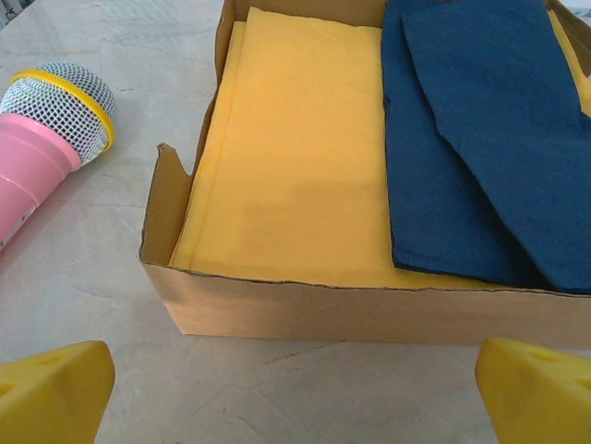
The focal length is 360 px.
What distance lies between the cardboard box at (218, 305) and the tips of the gripper? Tell me briefly.
Answer:
Approximately 3.7 cm.
How much left-right adjustment before the fingers are lined up with the pink toy microphone at (58, 105)? Tell me briefly.
Answer:
11.1 cm left or so.
What is the depth gap between the gripper fingertips and the pink toy microphone at (58, 105), along the approach direction only? Tell me briefly.
Answer:
11.1 cm ahead.
